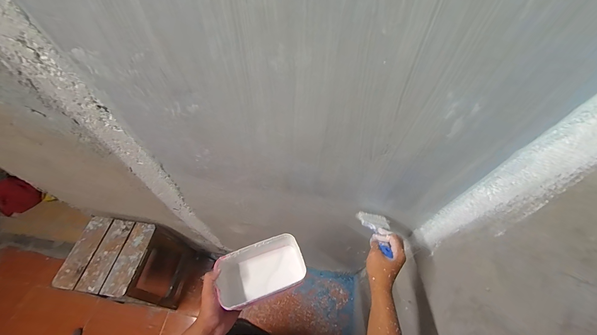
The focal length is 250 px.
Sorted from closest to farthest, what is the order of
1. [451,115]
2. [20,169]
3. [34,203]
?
[451,115]
[20,169]
[34,203]

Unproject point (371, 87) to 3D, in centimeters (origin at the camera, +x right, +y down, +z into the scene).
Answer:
(10.8, -11.9, 37.3)

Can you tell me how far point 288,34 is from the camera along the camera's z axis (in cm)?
32.2

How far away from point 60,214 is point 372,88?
2104 mm

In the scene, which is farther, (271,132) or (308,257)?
(308,257)

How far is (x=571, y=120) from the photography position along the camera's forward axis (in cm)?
35.2

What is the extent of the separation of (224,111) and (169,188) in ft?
1.563

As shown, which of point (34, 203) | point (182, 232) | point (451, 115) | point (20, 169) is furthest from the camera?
point (34, 203)

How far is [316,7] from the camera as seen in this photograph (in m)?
0.292

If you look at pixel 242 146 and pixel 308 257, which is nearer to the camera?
pixel 242 146

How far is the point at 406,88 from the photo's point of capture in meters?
0.365

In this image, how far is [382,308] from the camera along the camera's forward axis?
1.612ft

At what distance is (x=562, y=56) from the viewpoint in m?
0.291

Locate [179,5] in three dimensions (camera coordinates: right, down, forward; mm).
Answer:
(-149, -204, 316)

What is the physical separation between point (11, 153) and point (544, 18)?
1.232 metres

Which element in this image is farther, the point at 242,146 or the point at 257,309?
the point at 257,309

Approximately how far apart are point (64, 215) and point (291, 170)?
5.997ft

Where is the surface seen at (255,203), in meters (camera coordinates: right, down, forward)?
(-0.138, 0.117, 0.812)

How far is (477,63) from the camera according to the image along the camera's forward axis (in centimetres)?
31.7

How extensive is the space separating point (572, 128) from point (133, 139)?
31.91 inches

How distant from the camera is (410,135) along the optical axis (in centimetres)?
44.2

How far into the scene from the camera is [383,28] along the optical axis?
0.300 m

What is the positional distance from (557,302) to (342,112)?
1.298 ft
